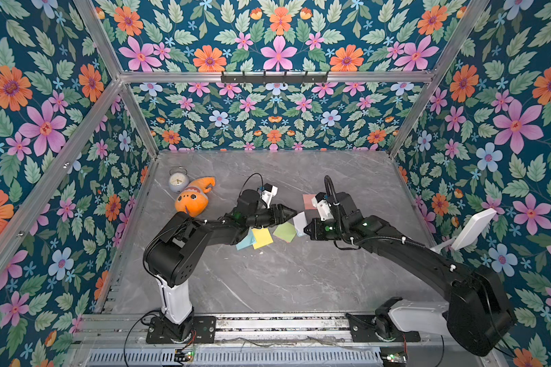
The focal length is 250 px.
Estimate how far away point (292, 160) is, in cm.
120.4
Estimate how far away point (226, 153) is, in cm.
123.3
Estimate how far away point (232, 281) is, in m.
0.851
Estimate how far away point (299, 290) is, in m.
0.828
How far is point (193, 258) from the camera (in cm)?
48.9
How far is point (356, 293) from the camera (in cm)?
82.4
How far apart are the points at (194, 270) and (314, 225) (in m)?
0.368
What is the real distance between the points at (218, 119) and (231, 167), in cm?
22.5
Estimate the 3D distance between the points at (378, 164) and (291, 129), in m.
0.443
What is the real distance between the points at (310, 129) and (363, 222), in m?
0.646
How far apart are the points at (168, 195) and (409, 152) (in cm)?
109.4
